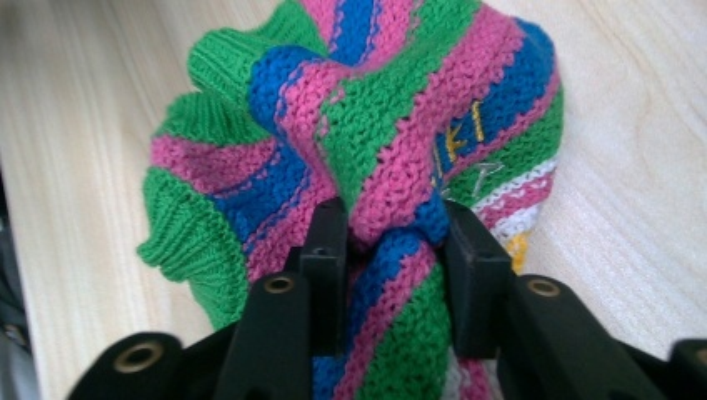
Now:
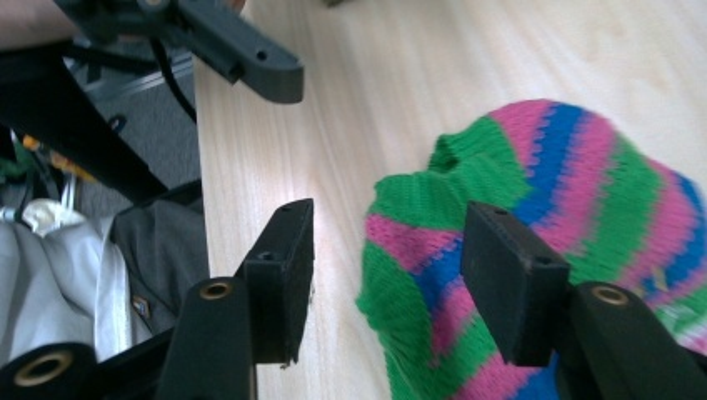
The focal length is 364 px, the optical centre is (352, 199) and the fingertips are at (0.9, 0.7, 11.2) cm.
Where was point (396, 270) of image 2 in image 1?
[187, 196]
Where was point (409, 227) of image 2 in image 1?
[214, 147]
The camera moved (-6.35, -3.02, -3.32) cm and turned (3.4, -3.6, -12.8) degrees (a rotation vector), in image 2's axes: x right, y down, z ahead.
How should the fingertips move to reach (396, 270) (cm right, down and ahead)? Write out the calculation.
Same point in image 1: (187, 196)
Lens distortion: small
Corrected for the turn = (187, 196) rotated by (-3.4, 3.6, 12.8) degrees = (216, 184)
Disparity in x = 216 - 396 = -180 px
Pixels from centre = 216 - 352 = -136 px
Depth = (focal length * move right - pixels from centre * move ahead) / disparity = (364 * (-6.35) - (-136) * (-3.32)) / (-180) = (-2311.4 - 451.52) / (-180) = -2762.92 / (-180) = 15.3 cm
Right of the camera = (x - centre x) * depth / focal length = (396 - 352) * 15.3 / 364 = 1.8 cm
Down from the camera = (y - centre y) * depth / focal length = (270 - 199) * 15.3 / 364 = 3.0 cm
From the fingertips = (right, down, depth) - fingertips = (1.8, 3.0, 15.3) - (0.9, 0.7, 11.2) = (0.9, 2.3, 4.1) cm
If I closed now, would that point be between the fingertips? no
